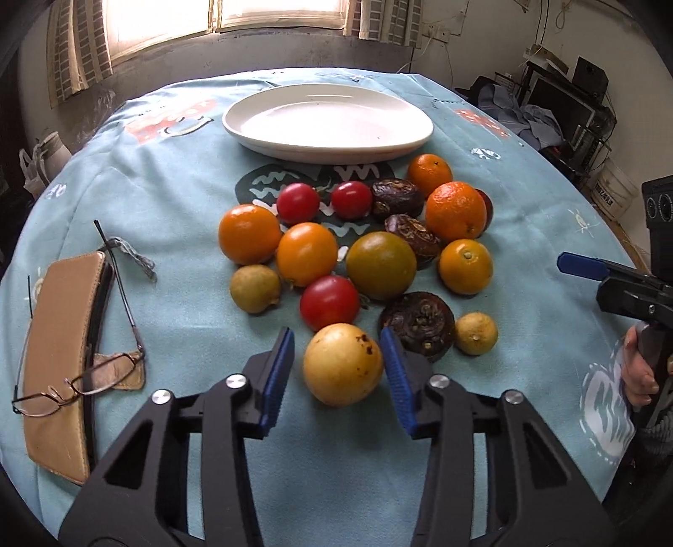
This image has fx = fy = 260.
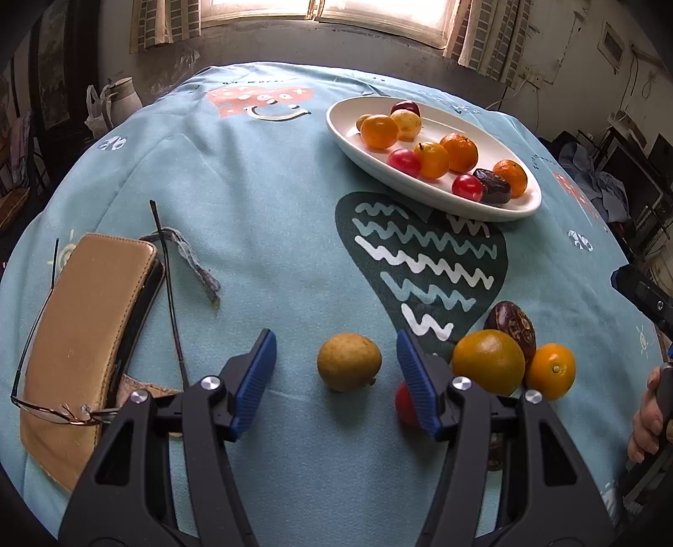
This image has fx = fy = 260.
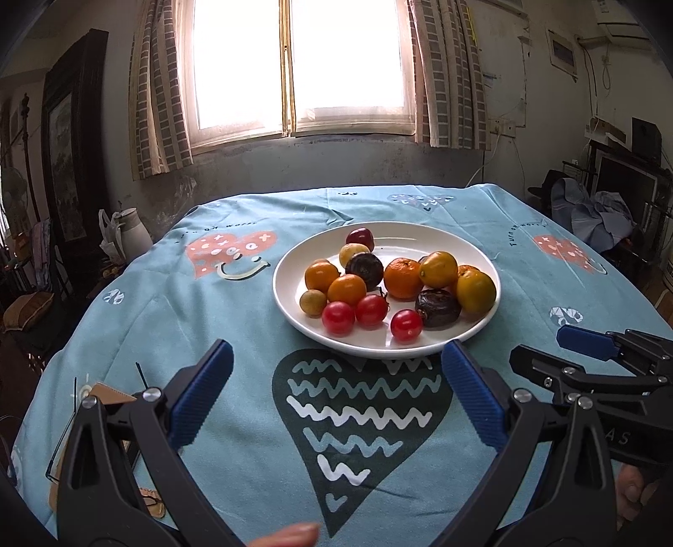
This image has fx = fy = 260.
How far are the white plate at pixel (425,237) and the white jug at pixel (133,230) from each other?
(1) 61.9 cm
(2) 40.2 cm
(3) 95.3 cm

3

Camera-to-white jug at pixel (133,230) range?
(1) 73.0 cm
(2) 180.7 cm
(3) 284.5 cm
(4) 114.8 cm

1

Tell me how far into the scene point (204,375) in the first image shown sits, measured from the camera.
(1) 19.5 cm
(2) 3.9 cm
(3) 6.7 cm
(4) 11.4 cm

4

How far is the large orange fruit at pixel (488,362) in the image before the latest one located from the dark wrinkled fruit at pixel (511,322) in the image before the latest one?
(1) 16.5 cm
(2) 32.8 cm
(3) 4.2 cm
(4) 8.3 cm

3

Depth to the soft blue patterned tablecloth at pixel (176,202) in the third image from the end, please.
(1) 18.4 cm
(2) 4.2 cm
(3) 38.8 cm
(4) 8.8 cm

1

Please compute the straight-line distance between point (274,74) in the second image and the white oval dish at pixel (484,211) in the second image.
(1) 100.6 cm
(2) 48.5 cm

2

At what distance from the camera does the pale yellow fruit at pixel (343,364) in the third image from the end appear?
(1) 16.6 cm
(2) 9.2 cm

2

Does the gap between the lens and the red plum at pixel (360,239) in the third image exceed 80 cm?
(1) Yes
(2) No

2

